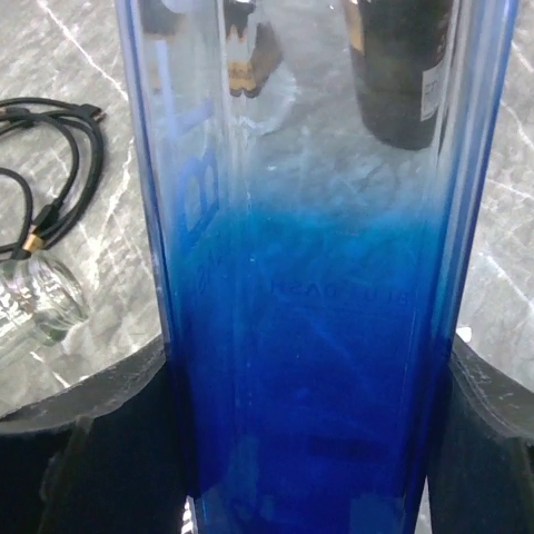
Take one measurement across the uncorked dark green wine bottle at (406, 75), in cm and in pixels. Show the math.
Real size ≈ 1.4 cm
Endpoints: (354, 75), (444, 75)
Size in the image = 444 - 354 = 90 px
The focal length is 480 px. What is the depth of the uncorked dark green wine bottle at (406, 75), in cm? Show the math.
Depth = focal length · real size / size in the image = 480 · 1.4 / 90 = 7.5 cm
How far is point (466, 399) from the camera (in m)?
0.08
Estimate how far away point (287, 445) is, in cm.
10.2
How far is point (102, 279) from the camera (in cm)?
34.1
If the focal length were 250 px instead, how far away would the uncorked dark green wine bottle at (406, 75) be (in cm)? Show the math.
Depth = focal length · real size / size in the image = 250 · 1.4 / 90 = 3.9 cm
